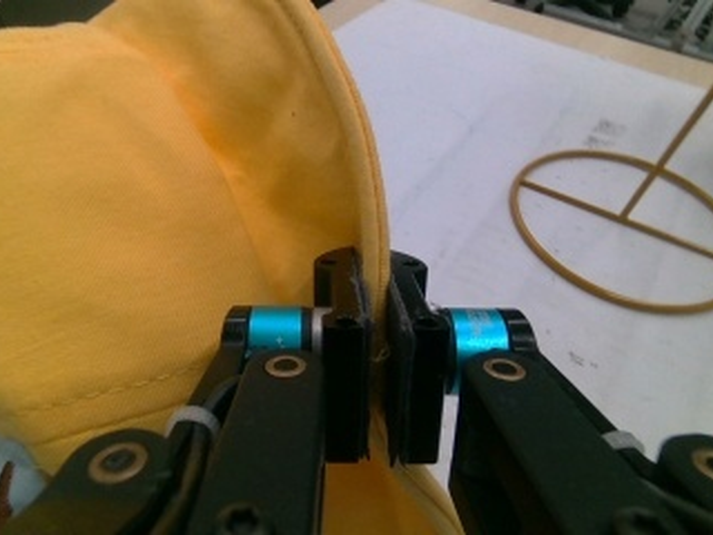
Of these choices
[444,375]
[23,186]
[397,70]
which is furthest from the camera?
[397,70]

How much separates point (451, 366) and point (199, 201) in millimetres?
97

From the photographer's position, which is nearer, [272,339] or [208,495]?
[208,495]

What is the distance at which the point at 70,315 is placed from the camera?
0.10 meters

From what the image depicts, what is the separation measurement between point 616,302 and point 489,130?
187mm

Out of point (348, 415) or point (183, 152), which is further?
point (183, 152)

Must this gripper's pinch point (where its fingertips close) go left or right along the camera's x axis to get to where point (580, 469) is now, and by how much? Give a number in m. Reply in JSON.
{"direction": "right", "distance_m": 0.024}

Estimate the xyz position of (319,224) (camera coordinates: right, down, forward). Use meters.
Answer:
(-0.012, -0.013, 0.150)

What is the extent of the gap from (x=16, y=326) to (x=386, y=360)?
7.9 centimetres

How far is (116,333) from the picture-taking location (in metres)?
0.11

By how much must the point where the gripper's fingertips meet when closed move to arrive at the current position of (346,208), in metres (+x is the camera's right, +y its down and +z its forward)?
(-0.004, -0.024, 0.025)

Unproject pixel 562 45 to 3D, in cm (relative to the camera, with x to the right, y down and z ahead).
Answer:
(22.3, -24.1, 54.1)

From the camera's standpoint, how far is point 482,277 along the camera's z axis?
32.0 cm

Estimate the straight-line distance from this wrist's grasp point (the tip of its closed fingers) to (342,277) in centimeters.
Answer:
1.5

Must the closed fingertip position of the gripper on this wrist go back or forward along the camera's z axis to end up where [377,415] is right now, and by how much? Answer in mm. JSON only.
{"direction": "back", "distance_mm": 20}

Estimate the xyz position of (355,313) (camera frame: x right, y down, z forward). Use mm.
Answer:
(0, 8, 86)

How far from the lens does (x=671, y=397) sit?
0.28 metres

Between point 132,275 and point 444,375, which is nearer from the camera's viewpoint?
point 444,375

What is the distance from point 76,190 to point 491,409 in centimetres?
11.0

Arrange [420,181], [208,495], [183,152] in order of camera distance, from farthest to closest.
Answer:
1. [420,181]
2. [183,152]
3. [208,495]

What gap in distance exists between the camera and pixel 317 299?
11.1 centimetres

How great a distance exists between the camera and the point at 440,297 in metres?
0.31

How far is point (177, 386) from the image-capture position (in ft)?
0.38

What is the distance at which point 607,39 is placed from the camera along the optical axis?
1.864 feet

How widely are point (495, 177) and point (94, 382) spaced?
34.3 centimetres

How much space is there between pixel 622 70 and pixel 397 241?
0.36m

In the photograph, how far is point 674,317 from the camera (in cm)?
31.2
